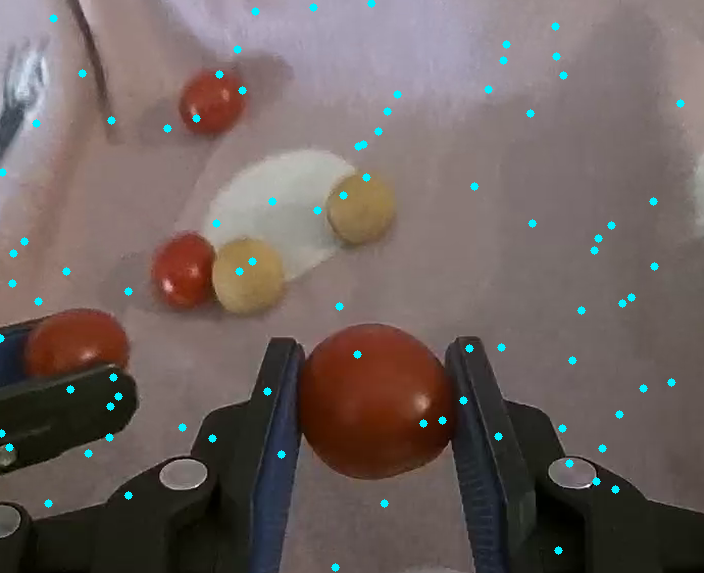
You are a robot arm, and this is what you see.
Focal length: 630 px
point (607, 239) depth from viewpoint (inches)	8
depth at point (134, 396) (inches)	6
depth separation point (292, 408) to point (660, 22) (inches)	5
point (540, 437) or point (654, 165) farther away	point (654, 165)
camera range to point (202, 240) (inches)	9
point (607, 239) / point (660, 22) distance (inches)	4
